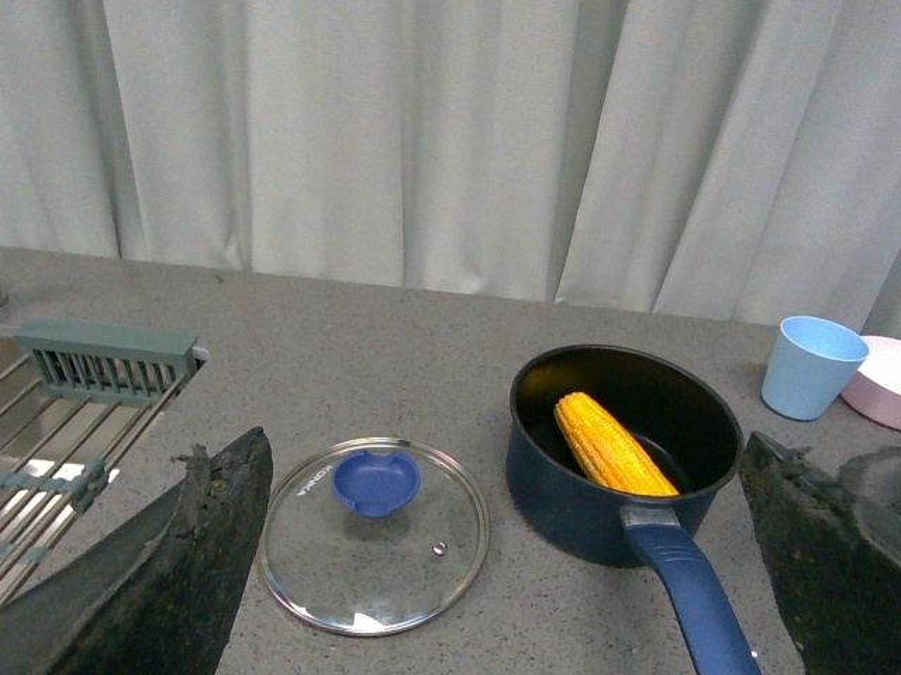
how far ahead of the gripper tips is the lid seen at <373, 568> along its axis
182 mm.
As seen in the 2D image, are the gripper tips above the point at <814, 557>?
Yes.
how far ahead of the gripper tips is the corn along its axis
235 mm.
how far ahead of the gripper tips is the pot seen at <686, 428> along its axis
288 mm.
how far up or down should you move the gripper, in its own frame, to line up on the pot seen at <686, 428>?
224 mm down.
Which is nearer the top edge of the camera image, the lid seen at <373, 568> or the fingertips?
The fingertips.
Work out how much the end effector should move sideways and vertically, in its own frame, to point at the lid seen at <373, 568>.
63 mm to the left; 263 mm down.
